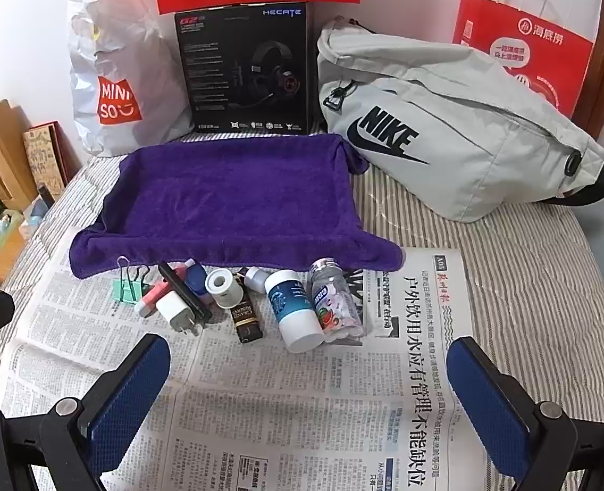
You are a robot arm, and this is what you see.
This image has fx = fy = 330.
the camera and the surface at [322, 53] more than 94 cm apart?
No
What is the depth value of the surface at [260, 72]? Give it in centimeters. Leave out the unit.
46.5
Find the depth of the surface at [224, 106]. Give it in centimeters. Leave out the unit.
52.2
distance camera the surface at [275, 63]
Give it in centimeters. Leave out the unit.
45.1
